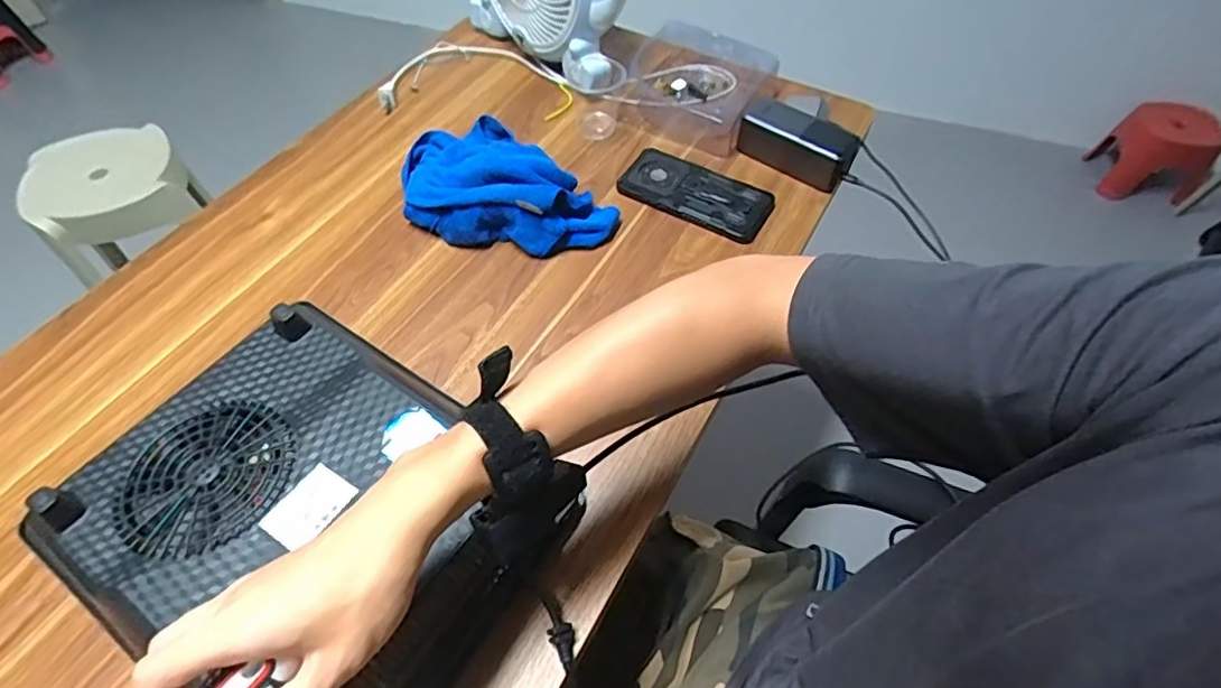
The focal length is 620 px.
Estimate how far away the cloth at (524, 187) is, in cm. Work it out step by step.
Edges: (424, 132), (598, 247)
Real size ≈ 22.5 cm
Size in the image = √((598 − 424)² + (247 − 132)²) = 209 px
Distance = focal length × real size ÷ size in the image = 620 × 22.5 ÷ 209 = 66.7 cm
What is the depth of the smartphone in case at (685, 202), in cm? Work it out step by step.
Edges: (630, 166), (766, 222)
Real size ≈ 16.7 cm
Size in the image = √((766 − 630)² + (222 − 166)²) = 147 px
Distance = focal length × real size ÷ size in the image = 620 × 16.7 ÷ 147 = 70.4 cm
